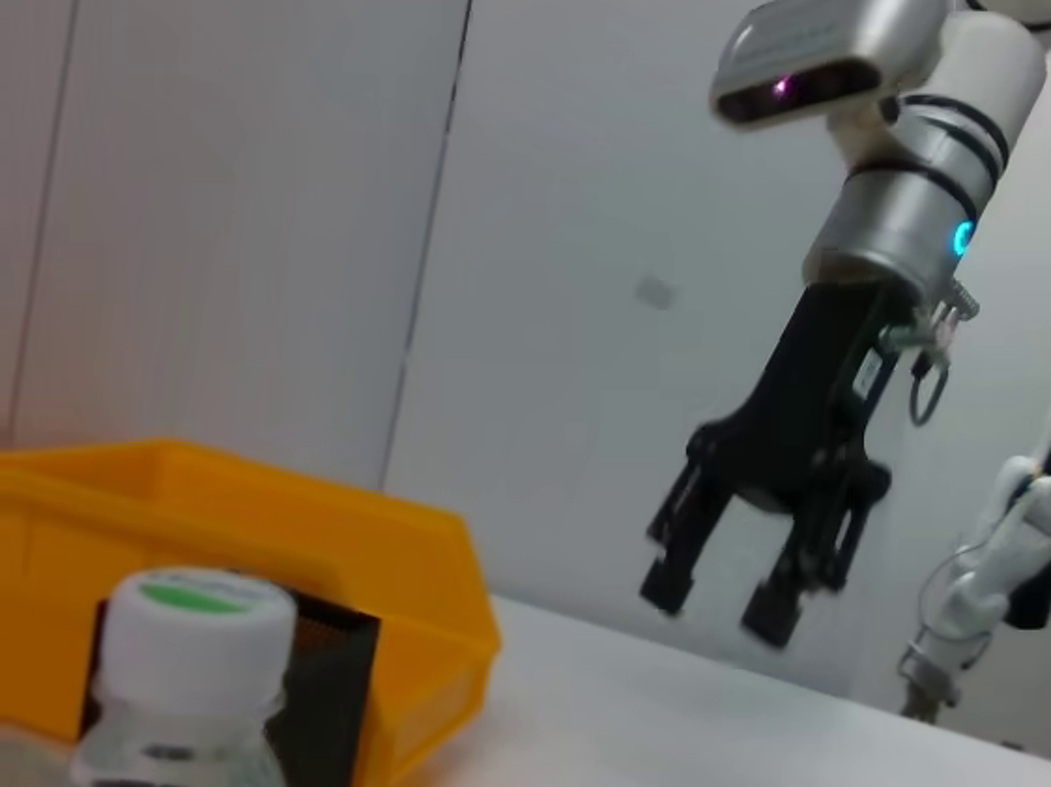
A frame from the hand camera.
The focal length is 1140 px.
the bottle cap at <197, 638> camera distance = 19.4cm
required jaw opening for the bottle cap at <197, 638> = 3.1cm
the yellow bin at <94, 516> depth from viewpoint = 49.6cm
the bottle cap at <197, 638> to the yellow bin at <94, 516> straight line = 33.7cm
